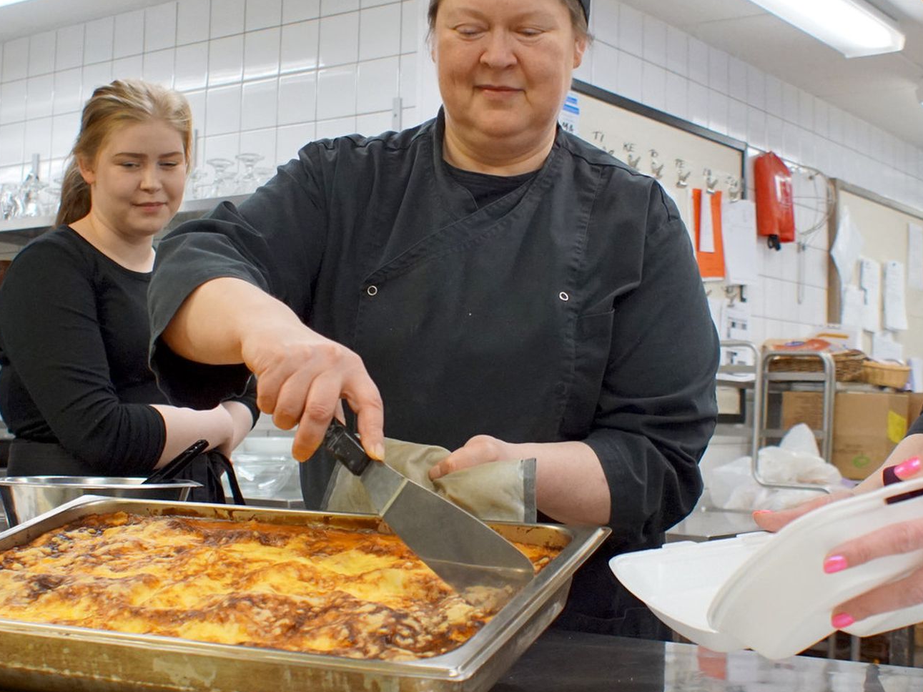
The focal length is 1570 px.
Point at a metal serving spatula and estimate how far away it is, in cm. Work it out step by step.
Pixel: (431, 522)
Edge pixels: (325, 439), (518, 585)
Size in the image = sqrt((518 - 325)^2 + (585 - 439)^2) = 242 px
Actual size ≈ 19.6 cm
Distance from the camera = focal length * actual size / size in the image = 1570 * 19.6 / 242 = 127.2 cm
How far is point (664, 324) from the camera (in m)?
1.669
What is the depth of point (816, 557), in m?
1.003
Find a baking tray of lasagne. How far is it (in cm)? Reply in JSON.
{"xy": [228, 615], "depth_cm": 113.1}
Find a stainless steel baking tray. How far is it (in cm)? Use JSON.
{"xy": [228, 665], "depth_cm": 105.8}
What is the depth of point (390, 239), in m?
1.700
